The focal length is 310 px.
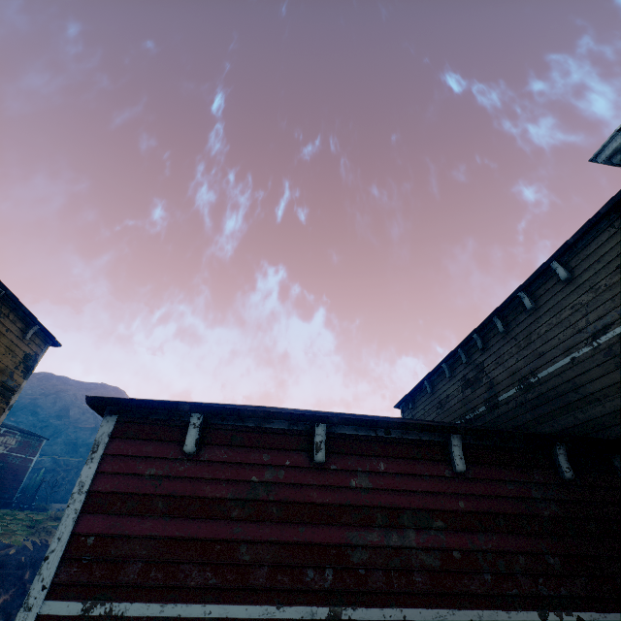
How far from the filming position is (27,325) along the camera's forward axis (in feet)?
32.6

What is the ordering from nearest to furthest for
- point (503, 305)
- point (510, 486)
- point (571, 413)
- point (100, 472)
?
point (100, 472) → point (510, 486) → point (571, 413) → point (503, 305)

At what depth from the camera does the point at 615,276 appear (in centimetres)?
599

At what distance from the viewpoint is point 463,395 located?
33.6ft

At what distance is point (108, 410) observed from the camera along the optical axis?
4367 millimetres

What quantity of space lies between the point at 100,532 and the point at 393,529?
11.7ft

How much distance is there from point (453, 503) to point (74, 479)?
6144 cm

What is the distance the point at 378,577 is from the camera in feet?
12.3

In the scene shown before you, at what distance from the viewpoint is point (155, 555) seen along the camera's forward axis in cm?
356

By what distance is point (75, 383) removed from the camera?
7575 centimetres

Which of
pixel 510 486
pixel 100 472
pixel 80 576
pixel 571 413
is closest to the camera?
pixel 80 576

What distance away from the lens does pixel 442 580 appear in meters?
3.83

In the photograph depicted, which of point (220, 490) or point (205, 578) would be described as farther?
point (220, 490)

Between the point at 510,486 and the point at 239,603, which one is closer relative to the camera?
the point at 239,603

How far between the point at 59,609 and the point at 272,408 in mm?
3193

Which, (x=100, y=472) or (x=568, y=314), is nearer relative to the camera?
(x=100, y=472)

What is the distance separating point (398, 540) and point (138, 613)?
3042 millimetres

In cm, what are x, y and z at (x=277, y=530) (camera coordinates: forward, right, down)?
(388, -42, 275)

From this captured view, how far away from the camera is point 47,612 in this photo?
125 inches

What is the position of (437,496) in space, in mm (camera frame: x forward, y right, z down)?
(4395, 1792, 2630)

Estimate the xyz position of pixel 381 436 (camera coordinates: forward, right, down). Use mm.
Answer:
(4754, 1092, 1924)

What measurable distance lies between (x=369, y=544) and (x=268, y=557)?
127cm

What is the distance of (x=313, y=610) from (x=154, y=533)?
2029mm
